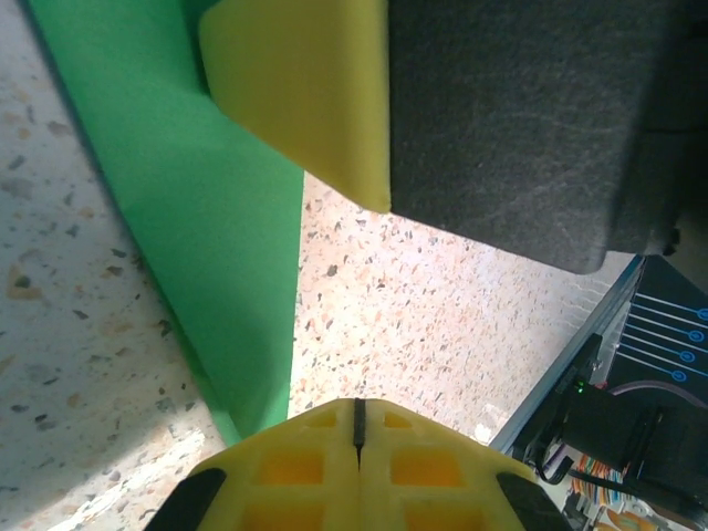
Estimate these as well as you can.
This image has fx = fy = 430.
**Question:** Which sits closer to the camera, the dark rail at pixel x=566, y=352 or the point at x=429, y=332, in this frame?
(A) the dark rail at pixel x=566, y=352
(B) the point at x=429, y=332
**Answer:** B

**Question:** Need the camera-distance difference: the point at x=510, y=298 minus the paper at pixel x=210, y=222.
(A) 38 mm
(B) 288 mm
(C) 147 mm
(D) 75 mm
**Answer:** C

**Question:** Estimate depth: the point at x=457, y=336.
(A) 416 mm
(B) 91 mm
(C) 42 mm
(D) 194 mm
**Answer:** D

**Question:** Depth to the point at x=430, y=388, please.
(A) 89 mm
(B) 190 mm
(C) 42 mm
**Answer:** B

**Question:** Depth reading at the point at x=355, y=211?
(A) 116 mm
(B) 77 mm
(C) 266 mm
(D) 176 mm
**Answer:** A

